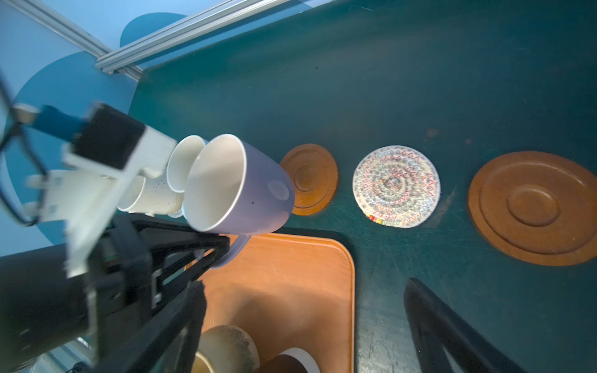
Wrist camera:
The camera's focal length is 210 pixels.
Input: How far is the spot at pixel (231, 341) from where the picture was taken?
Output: Approximately 26.0 centimetres.
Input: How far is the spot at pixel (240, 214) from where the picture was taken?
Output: Approximately 17.7 centimetres.
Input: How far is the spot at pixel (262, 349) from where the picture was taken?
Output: Approximately 29.8 centimetres.
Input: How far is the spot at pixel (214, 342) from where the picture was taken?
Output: Approximately 25.2 centimetres.
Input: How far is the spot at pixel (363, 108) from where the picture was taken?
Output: Approximately 33.6 centimetres.
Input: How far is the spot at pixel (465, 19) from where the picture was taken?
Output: Approximately 30.6 centimetres.
